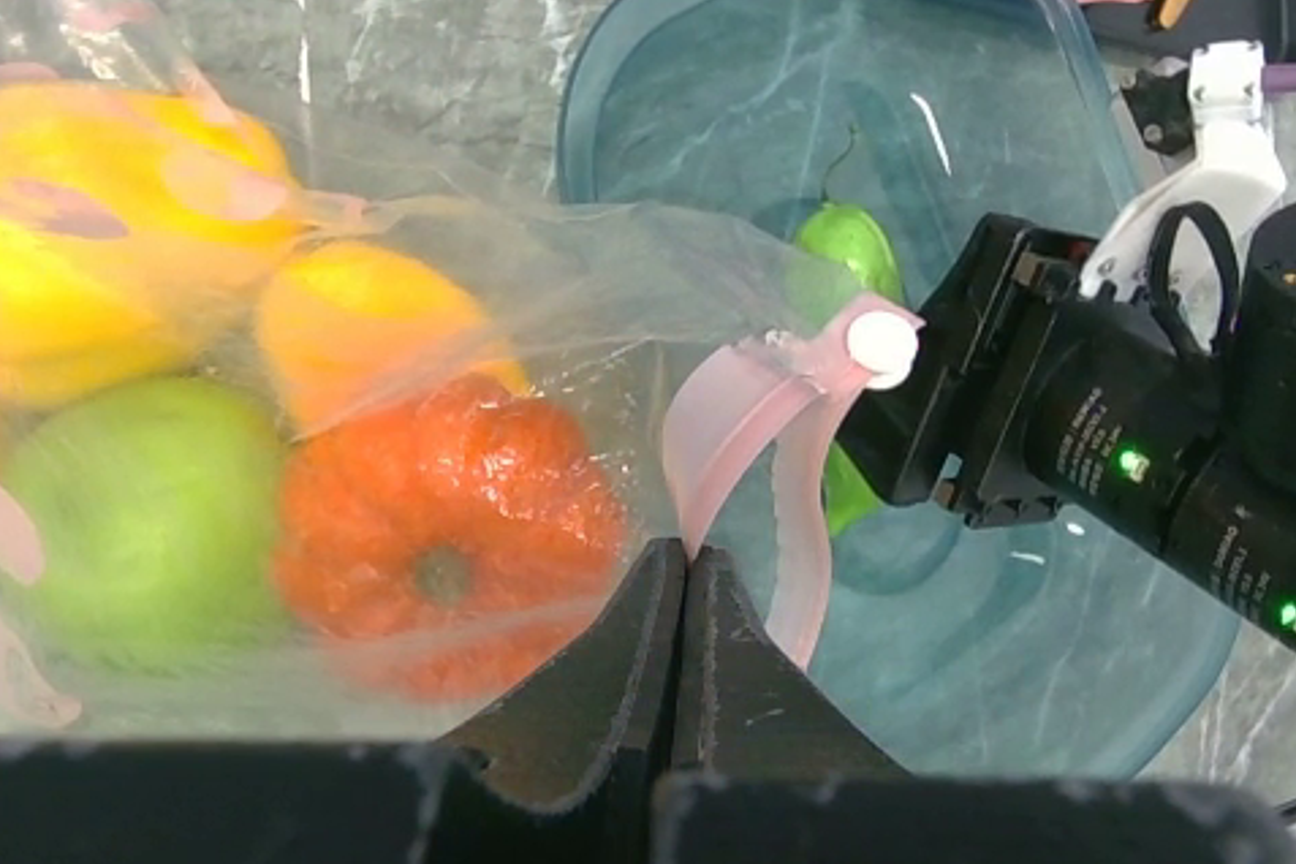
1. I need the width of the green apple at (131, 517). (Unit: mm) No need to be exact.
54 mm
2. the depth at the yellow pepper at (63, 235)? (Unit: mm) No need to be exact.
265 mm
3. How far does the camera sit from the tomato at (430, 536)? (Unit: mm) No need to be exact.
255 mm
4. Distance of the yellow pepper at (63, 235) relative to the tomato at (430, 536)? (Unit: mm) No need to be exact.
122 mm
